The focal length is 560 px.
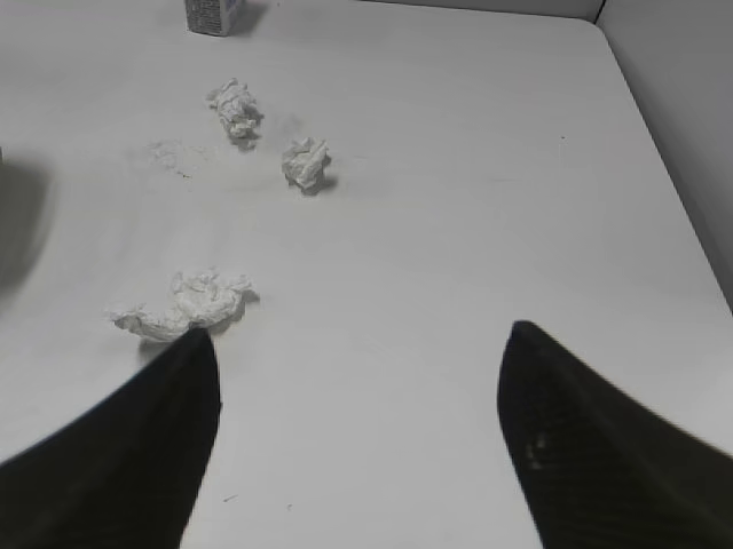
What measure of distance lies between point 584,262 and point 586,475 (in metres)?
0.356

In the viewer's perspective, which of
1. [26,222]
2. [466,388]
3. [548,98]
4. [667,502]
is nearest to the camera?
[667,502]

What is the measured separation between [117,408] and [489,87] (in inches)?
20.34

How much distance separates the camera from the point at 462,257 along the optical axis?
0.406 meters

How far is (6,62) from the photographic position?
50.7cm

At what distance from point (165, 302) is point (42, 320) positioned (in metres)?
0.072

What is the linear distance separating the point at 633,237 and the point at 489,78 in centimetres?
21.7

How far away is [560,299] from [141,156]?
0.335m

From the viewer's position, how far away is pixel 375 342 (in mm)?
357

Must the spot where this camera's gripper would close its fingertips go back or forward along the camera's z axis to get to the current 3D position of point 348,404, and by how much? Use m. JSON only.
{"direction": "forward", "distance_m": 0.209}

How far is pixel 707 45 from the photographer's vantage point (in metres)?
0.471

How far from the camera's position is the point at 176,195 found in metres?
0.422

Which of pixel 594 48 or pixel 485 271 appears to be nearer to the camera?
pixel 485 271

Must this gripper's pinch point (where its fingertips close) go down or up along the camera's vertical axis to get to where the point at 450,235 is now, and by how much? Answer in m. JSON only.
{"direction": "up", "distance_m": 0.039}

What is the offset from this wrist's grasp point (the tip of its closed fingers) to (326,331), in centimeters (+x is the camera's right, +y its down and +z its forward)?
(-2.6, 2.4, 23.8)

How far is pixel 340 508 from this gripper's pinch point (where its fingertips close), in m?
0.204

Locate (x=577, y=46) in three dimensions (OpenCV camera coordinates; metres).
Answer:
(0.223, -0.221, 0.604)

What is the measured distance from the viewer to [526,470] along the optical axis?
10.8 centimetres

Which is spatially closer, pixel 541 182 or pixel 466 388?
pixel 466 388

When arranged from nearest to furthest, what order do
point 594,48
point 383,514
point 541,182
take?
point 383,514
point 541,182
point 594,48

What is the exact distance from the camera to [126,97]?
490mm

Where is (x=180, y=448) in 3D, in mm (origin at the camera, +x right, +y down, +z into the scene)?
(-32, 34, 97)

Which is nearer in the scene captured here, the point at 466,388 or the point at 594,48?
the point at 466,388

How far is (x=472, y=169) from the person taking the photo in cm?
46.8

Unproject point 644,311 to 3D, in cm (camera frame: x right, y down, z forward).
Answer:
(18.9, 4.0, 39.0)

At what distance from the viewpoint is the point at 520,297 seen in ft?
1.272

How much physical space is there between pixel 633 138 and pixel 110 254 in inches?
17.55
